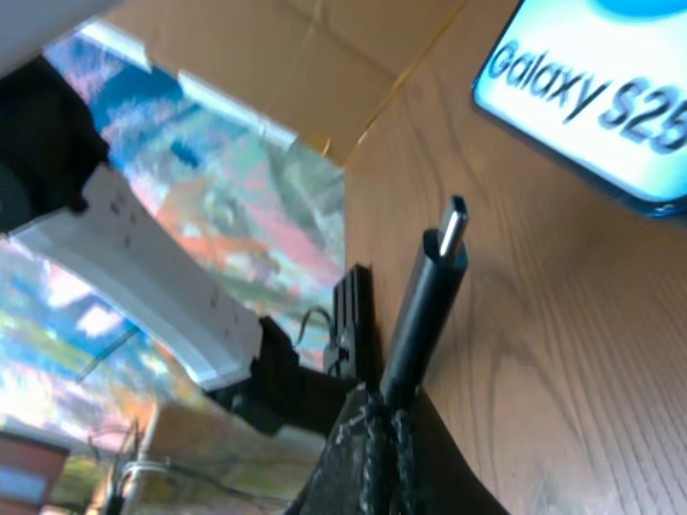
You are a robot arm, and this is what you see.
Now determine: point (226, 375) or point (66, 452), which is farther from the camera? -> Point (66, 452).
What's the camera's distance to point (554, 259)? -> ~35.6 cm.
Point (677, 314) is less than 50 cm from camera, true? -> Yes.
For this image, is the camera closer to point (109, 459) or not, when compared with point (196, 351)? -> No.
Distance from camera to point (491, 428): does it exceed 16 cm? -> Yes.
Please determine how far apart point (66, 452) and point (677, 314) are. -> ~174.0 cm.
